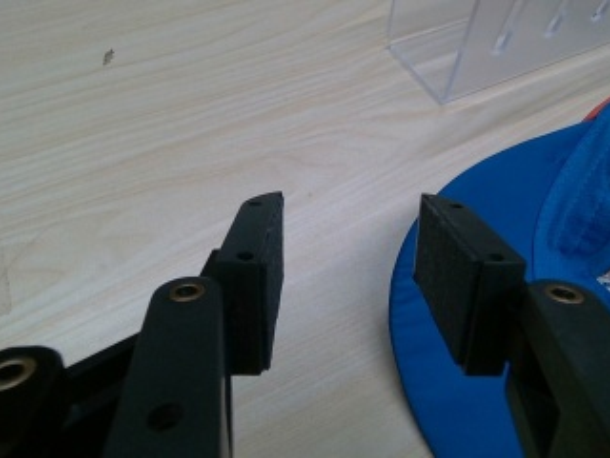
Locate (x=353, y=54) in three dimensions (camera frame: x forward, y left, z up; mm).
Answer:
(271, -32, 115)

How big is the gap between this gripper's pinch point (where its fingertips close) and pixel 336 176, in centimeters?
11.5

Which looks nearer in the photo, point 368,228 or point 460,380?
point 460,380

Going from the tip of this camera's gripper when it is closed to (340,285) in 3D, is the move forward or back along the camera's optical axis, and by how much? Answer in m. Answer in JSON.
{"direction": "forward", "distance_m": 0.080}

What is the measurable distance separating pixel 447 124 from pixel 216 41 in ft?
0.530

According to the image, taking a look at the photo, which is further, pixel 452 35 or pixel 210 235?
pixel 452 35

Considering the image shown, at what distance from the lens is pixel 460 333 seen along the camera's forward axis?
8.4 centimetres

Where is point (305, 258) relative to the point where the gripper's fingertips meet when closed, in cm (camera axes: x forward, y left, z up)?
(8.8, 0.9, -1.8)

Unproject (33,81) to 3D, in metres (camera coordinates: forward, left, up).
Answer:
(0.260, 0.166, 0.091)

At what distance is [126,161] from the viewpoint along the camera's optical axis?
22.6cm

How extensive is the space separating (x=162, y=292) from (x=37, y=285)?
148 mm

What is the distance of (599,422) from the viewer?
47 millimetres

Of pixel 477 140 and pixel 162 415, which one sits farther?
pixel 477 140

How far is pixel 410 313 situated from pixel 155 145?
16.2 centimetres

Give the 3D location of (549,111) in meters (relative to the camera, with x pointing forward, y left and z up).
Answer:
(0.243, -0.149, 0.071)

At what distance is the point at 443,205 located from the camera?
0.331 ft

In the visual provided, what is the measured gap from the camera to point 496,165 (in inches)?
6.66

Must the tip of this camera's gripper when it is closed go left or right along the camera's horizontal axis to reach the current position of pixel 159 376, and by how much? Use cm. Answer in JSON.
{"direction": "left", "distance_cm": 3.0}

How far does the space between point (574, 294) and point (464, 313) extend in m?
0.020

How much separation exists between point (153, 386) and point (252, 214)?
0.174 ft

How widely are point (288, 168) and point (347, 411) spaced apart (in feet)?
0.403

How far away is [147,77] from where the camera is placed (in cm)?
26.1

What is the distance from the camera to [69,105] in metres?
0.248

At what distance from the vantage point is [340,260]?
19.4 centimetres

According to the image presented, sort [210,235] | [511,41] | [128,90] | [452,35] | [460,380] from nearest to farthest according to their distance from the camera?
[460,380] < [210,235] < [511,41] < [128,90] < [452,35]

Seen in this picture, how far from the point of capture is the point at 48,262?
19.6 centimetres

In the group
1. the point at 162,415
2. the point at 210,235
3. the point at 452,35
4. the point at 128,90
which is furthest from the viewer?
the point at 452,35
